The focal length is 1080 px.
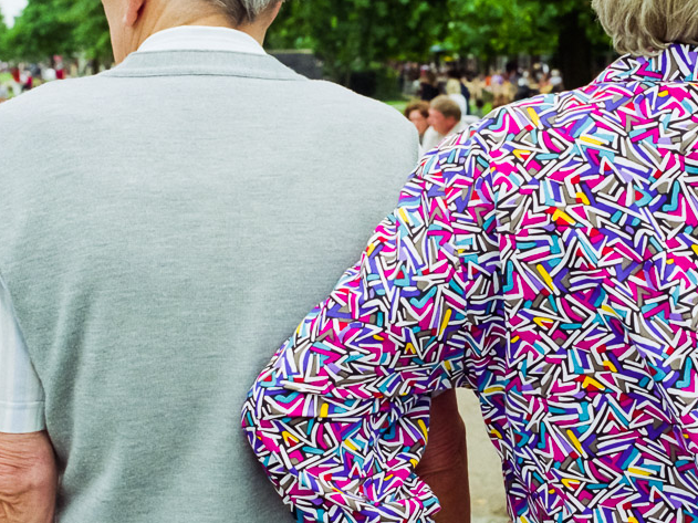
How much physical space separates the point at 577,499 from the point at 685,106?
0.53 meters

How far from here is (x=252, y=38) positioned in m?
1.68

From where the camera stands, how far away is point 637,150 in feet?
4.29

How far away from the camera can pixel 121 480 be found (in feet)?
4.93

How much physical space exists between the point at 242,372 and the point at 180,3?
558 millimetres

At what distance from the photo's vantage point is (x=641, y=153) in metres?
1.31

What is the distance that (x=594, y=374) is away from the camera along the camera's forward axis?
135 cm

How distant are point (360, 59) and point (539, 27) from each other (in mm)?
7702

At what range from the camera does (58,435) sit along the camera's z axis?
156 cm

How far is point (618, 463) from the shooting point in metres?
1.36

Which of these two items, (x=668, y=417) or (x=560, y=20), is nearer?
(x=668, y=417)

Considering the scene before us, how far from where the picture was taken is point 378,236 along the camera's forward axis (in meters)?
1.40

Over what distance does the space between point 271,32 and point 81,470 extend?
742 inches

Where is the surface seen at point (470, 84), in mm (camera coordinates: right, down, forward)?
(5152, -7477, 45845)

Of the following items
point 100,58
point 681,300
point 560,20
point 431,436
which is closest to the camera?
point 681,300

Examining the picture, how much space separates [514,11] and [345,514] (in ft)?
34.7

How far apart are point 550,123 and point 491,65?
66.9m

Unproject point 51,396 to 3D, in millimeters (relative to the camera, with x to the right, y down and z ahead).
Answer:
(-404, 185, 1519)

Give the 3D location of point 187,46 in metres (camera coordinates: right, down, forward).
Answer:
(-0.23, -0.31, 1.61)

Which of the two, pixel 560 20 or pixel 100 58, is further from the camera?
pixel 100 58

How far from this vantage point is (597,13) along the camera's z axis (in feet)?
4.93

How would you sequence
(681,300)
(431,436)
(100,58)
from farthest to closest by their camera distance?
(100,58) → (431,436) → (681,300)

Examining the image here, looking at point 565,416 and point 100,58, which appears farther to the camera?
point 100,58
